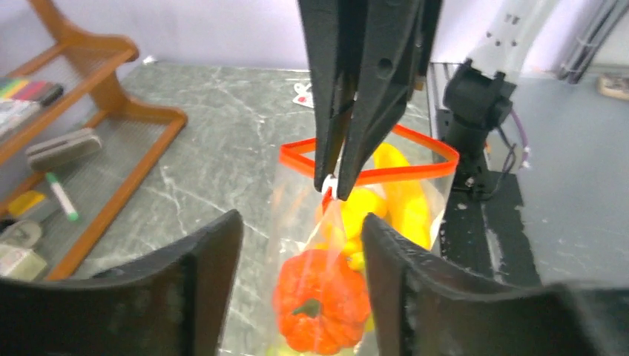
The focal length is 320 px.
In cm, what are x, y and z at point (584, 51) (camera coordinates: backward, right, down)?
(-62.3, 53.4, -25.3)

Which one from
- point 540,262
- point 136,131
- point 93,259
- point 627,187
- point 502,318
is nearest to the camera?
point 502,318

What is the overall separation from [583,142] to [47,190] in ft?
2.921

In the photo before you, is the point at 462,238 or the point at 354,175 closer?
the point at 354,175

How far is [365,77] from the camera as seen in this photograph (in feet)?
0.531

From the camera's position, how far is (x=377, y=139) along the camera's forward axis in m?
0.205

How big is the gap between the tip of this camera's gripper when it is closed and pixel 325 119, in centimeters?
6.1

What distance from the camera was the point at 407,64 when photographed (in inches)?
7.02

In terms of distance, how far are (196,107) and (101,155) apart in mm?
198

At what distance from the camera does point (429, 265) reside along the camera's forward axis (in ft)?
0.280

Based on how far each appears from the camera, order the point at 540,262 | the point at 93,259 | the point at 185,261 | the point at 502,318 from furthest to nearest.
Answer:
the point at 93,259 → the point at 540,262 → the point at 185,261 → the point at 502,318

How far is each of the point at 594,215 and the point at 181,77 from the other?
824 millimetres

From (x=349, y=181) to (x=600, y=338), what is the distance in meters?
0.160

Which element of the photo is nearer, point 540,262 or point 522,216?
point 540,262

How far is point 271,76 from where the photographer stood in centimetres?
73.7

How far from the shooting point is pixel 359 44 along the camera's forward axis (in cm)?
17.4

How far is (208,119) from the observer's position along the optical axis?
639 millimetres

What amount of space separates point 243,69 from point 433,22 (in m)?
0.658

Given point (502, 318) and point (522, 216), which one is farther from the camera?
point (522, 216)

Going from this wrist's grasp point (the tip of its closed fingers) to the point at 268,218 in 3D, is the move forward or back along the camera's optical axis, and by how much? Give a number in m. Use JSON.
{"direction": "forward", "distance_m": 0.323}

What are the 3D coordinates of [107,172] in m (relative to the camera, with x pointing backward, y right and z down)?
(-0.546, -0.354, -0.013)

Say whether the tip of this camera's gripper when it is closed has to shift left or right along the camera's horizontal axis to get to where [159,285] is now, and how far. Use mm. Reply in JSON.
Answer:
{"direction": "left", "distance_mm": 25}

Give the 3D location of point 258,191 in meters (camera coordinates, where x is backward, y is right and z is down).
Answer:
(-0.507, -0.087, 0.018)

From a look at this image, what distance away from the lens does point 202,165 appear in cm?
55.2

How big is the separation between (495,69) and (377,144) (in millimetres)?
313

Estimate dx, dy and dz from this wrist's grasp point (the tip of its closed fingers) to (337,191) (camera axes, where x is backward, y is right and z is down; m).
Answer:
(-0.042, 0.020, -0.011)

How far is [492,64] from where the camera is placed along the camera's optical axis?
1.368 feet
